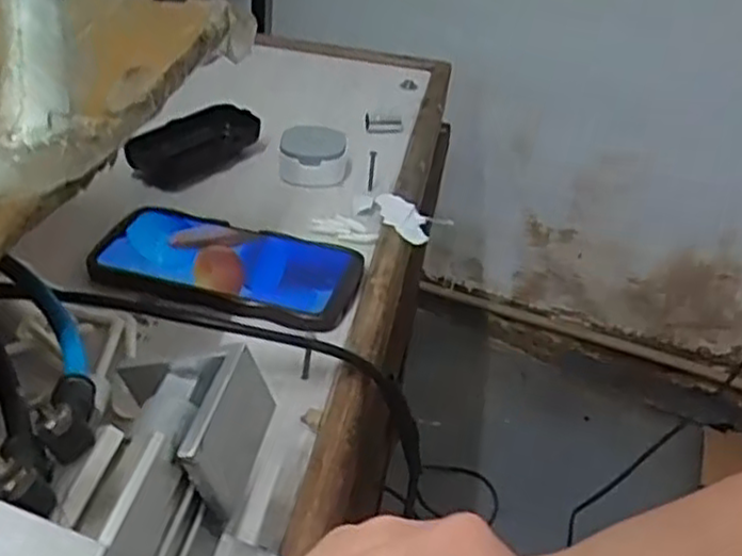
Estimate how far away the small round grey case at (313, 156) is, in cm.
63.2
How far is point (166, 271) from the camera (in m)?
0.510
